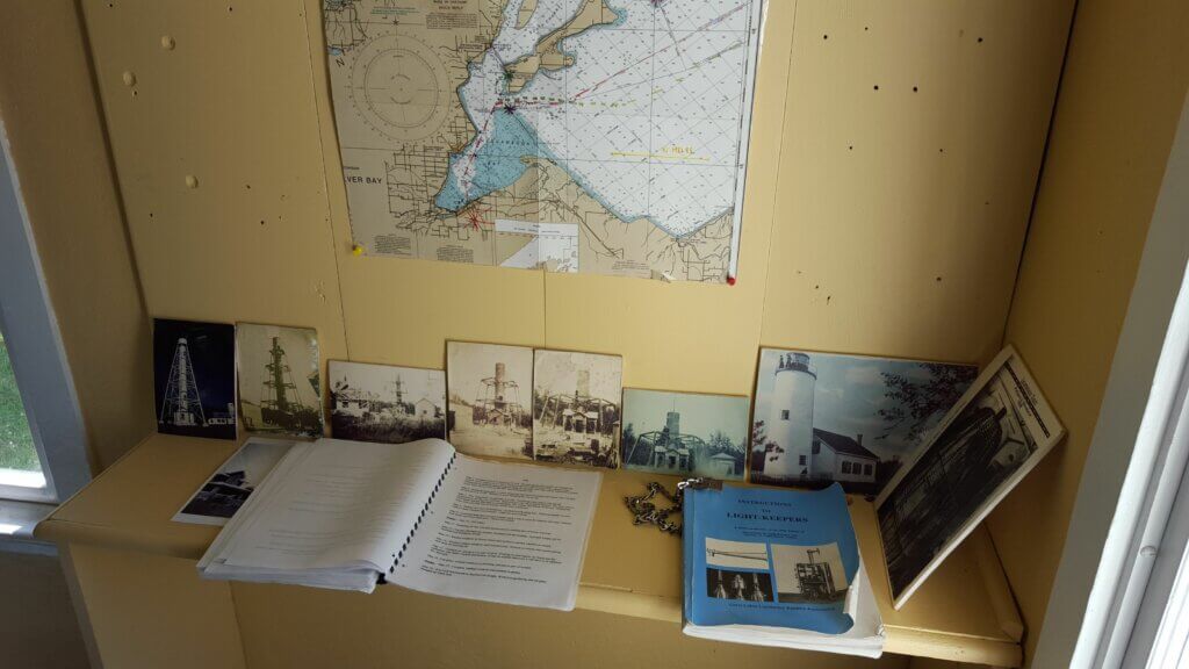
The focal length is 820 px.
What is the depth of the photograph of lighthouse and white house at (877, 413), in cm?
123.2
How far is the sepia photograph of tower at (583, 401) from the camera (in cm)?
130.3
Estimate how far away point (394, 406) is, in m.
1.358
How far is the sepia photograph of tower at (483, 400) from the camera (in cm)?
132.3
